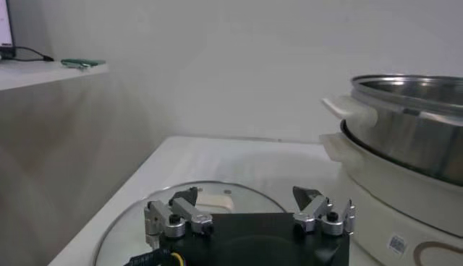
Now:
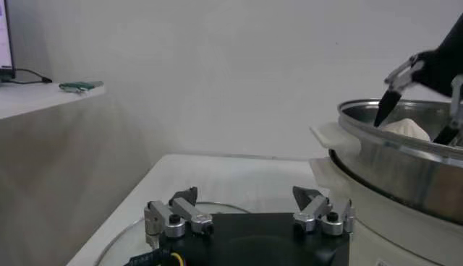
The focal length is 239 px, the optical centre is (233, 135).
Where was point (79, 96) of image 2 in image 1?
[82, 72]
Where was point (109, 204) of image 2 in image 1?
[113, 187]
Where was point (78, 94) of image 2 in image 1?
[81, 70]
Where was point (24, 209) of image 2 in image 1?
[29, 192]
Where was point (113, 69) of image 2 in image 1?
[116, 49]
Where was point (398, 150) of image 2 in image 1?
[418, 117]
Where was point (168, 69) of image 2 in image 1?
[172, 48]
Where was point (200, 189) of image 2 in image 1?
[206, 169]
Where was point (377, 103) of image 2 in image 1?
[392, 79]
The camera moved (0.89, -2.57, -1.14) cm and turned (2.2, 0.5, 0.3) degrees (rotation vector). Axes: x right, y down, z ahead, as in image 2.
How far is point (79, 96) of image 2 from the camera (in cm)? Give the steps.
Match in image 1: (82, 72)
Lens distortion: small
Without the rotation = (82, 72) rotated by (-2.2, -0.5, -0.3) degrees = (80, 82)
Parallax in y = 82 - 96 = -14 px
Pixels from centre = 82 - 135 = -53 px
Depth = (focal length * move down - pixels from centre * move ahead) / parallax = (239 * (-2.57) - (-53) * (-1.14)) / (-14) = (-614.23 - 60.42) / (-14) = -674.65 / (-14) = 48.2 cm
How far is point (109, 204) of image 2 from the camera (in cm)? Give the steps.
Match in image 1: (113, 187)
Lens distortion: small
Without the rotation = (113, 187) rotated by (-2.2, -0.5, -0.3) degrees = (110, 198)
Parallax in y = 198 - 204 = -6 px, too small to triangulate
Depth by eye ~ 81.5 cm
